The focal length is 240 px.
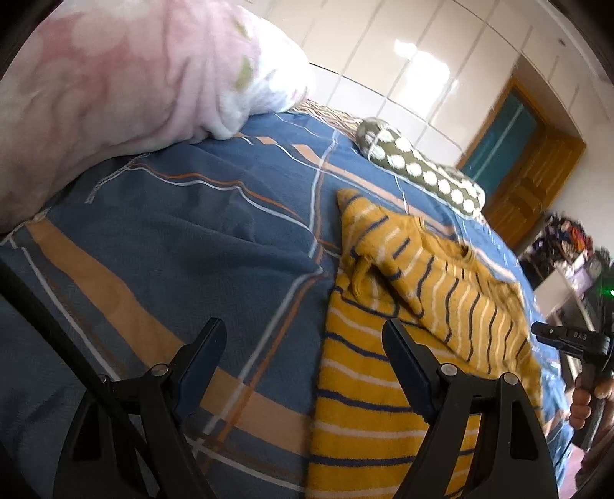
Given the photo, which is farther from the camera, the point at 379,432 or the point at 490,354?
the point at 490,354

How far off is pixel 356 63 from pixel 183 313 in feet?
6.984

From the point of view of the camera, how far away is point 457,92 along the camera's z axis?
4.459ft

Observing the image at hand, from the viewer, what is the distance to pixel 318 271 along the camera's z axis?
0.602 ft

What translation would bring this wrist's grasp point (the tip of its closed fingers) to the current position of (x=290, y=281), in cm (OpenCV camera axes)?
(-1.0, -1.7, 3.6)

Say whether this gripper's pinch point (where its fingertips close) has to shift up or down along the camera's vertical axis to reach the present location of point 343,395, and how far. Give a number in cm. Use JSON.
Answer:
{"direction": "down", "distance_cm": 5.1}

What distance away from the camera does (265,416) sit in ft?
0.337

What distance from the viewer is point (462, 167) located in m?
2.366

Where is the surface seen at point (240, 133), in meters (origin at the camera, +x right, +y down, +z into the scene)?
(-0.110, -0.206, 0.344)

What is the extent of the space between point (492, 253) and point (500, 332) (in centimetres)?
38.4

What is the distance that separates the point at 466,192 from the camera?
0.527m

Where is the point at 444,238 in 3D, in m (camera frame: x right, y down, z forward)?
(0.261, -0.034, 0.387)

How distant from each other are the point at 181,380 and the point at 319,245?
0.164m

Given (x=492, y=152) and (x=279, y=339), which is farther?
(x=492, y=152)

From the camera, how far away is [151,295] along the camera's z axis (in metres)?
0.118

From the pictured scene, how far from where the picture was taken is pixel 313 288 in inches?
6.78

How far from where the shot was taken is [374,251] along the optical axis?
19.9 cm

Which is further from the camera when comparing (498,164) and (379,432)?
(498,164)

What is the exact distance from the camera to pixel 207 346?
0.085 meters

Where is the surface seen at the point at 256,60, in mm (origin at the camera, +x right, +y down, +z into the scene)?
(-68, -272, 239)

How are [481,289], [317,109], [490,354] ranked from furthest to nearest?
[317,109]
[481,289]
[490,354]

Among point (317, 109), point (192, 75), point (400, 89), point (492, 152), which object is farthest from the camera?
point (492, 152)

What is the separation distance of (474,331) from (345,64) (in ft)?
6.803

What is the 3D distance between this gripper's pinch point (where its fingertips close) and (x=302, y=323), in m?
0.024

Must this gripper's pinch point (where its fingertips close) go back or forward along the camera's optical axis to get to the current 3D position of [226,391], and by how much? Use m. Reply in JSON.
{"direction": "back", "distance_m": 0.026}

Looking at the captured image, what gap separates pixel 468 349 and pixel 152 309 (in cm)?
27.7

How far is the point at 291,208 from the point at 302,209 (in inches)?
0.60
